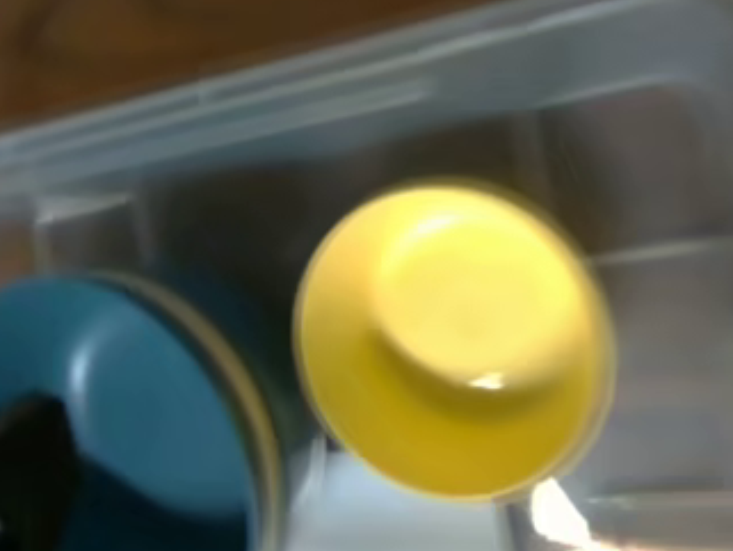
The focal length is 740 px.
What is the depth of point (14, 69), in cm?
40.7
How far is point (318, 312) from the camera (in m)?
0.289
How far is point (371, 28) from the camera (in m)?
0.333
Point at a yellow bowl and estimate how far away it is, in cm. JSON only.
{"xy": [455, 348], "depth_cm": 31.1}
